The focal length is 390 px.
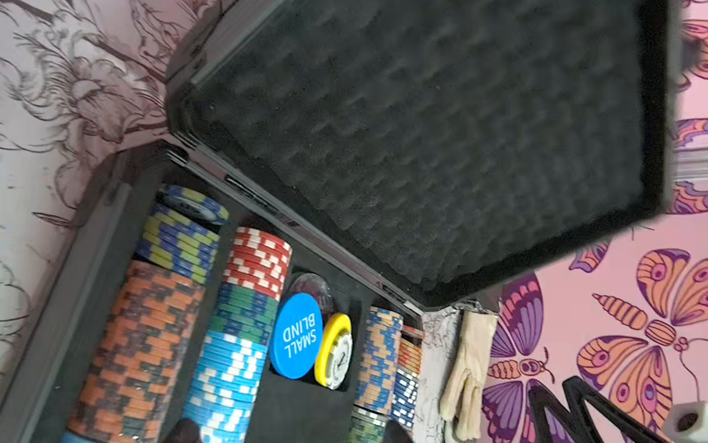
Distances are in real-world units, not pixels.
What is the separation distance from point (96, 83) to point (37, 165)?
53 mm

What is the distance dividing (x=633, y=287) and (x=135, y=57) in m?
0.763

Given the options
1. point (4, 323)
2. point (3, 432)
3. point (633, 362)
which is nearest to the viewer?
point (3, 432)

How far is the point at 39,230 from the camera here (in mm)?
169

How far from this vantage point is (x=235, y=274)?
0.200m

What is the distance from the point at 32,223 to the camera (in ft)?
0.548

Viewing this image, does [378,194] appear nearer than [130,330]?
No

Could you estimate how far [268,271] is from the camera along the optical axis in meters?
0.209

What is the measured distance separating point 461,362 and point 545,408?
0.257 m

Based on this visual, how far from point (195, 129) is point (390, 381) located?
238 millimetres

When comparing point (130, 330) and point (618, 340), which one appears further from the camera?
point (618, 340)

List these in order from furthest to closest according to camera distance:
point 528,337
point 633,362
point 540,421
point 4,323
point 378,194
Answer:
point 528,337 > point 633,362 > point 540,421 > point 378,194 > point 4,323

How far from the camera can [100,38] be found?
19.5 cm

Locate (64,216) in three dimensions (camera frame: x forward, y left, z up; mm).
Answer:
(179, 148, 2)

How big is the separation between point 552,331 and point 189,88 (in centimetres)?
73.2

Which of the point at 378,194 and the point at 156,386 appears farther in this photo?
the point at 378,194

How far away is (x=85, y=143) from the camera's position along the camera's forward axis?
0.616 feet

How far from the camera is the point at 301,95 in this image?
0.211 meters

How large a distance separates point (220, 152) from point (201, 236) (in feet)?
0.140

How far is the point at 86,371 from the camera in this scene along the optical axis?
142mm

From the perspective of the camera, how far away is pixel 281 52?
0.187 meters

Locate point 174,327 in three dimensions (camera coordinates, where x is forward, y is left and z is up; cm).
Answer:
(16.1, 7.9, -4.3)

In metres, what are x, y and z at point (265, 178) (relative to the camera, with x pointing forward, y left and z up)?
(0.222, 0.053, 0.024)
